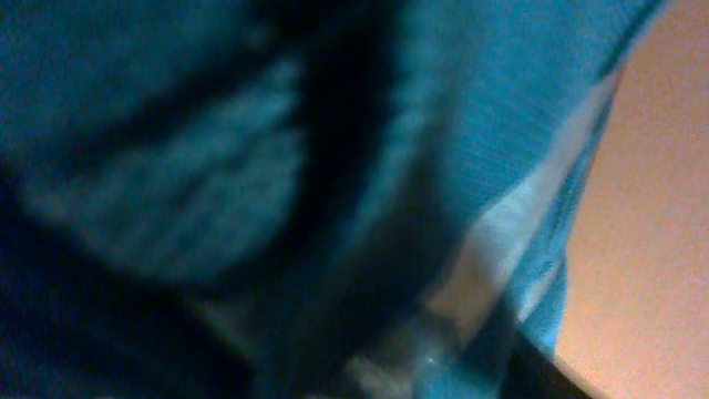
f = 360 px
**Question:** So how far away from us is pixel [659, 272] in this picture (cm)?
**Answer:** 26.4

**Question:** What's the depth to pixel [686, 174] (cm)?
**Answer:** 22.7

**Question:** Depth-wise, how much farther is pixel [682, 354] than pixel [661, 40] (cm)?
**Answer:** 7.5

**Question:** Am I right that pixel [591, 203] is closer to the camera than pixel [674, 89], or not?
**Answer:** no

